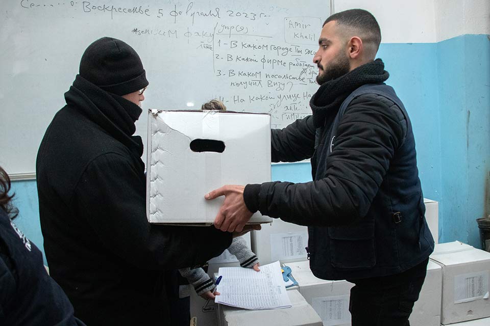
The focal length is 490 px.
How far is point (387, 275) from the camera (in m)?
1.625
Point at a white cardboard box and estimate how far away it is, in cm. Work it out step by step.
Location: (199, 162)
Edges: (146, 194), (270, 122)
Size in pixels = sqrt((270 - 146)**2 + (194 - 122)**2) = 143 px
True size ~ 40.5 cm
Depth = focal length * true size / size in pixels = 490 * 40.5 / 143 = 138.8 cm
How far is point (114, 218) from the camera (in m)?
1.352
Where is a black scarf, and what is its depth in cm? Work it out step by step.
Location: (107, 112)
Edges: (73, 83), (142, 142)
Size in pixels = sqrt((142 - 73)**2 + (142 - 83)**2) = 91 px
True size ~ 27.3 cm
Depth = focal length * true size / size in pixels = 490 * 27.3 / 91 = 147.0 cm
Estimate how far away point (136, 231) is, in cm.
136.2
